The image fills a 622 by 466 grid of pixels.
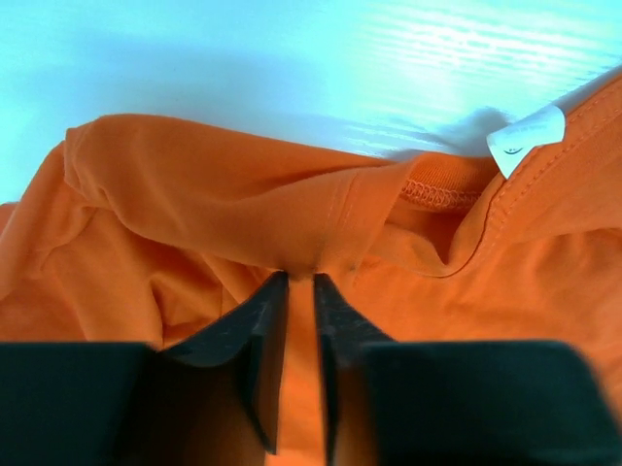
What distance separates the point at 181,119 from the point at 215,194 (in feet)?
0.106

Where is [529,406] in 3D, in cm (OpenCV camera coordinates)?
(1.7, 1.3, 3.0)

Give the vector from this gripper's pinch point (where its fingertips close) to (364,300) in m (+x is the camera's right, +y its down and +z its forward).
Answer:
(0.031, 0.014, 0.036)

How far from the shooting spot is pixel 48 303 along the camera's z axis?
0.177 meters

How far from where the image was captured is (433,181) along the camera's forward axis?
154 mm

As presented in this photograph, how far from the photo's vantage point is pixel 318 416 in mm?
216

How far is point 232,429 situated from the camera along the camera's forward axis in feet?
0.203

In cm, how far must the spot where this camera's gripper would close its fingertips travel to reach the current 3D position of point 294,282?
0.7

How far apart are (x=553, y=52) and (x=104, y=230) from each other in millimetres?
195

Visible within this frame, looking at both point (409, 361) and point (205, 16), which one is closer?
point (409, 361)

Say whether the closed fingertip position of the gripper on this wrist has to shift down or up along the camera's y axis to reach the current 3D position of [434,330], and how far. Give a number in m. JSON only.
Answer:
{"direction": "down", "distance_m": 0.030}

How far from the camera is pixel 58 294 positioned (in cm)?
17.5

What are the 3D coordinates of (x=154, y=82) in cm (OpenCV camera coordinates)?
(-6.5, -6.4, 15.4)

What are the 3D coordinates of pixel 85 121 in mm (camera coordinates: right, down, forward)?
(-98, -50, 161)

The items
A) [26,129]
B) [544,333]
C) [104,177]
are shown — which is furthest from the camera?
[544,333]

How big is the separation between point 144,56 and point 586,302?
0.225m

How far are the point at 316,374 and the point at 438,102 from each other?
0.146m

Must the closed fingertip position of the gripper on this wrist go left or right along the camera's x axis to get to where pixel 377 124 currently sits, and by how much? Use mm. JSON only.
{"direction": "right", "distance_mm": 32}

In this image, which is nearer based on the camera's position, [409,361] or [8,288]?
[409,361]

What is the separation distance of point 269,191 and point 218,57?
5.8 centimetres

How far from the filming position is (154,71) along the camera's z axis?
152 millimetres

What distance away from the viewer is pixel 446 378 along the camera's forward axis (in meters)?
0.032

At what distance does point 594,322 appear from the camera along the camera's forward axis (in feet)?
0.603

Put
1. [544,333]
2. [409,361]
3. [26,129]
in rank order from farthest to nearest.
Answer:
[544,333]
[26,129]
[409,361]

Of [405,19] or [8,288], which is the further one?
[8,288]

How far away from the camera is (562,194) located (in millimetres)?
149
